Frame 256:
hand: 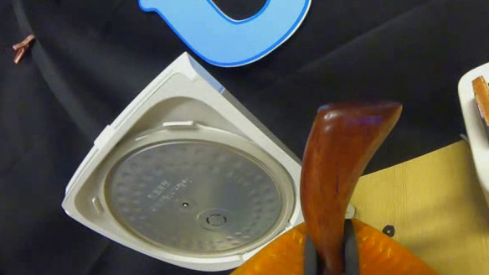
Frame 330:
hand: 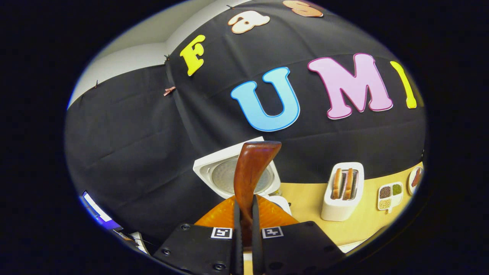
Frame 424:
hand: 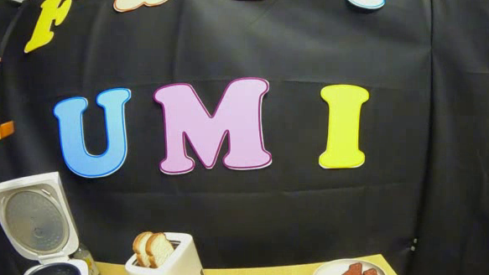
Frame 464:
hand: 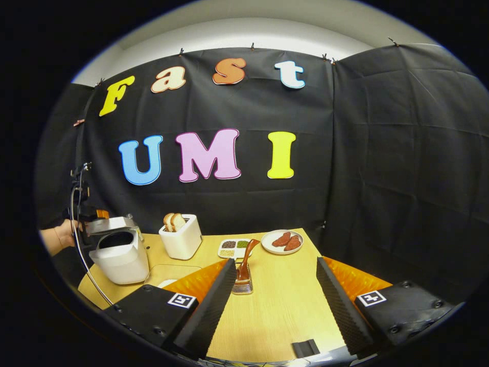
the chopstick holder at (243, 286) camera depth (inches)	16.5
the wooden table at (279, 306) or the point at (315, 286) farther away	point at (315, 286)
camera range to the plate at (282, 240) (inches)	28.5
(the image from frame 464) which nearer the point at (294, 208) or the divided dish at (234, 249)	divided dish at (234, 249)
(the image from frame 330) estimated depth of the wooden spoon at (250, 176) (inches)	3.9
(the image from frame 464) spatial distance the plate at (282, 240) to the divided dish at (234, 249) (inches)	9.3
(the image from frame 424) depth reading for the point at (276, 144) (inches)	33.1
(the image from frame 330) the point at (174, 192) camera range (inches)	32.5
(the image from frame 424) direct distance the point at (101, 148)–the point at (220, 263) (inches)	24.3
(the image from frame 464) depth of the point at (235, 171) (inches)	36.5
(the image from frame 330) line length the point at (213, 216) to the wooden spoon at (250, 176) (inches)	2.2
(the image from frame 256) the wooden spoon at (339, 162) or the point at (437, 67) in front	wooden spoon at (339, 162)
